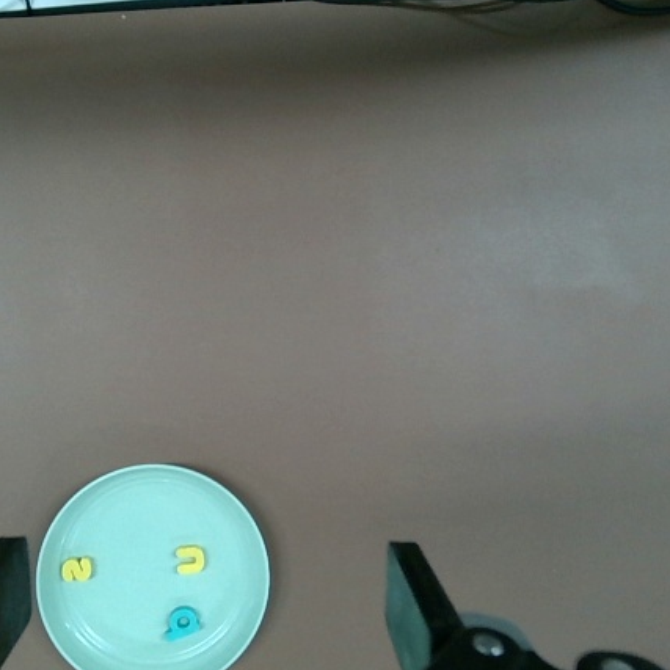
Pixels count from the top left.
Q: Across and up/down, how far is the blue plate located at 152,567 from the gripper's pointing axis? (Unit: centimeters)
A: 7.5 cm to the left, 18.9 cm down
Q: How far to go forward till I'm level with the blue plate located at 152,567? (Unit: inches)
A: 13.9 in
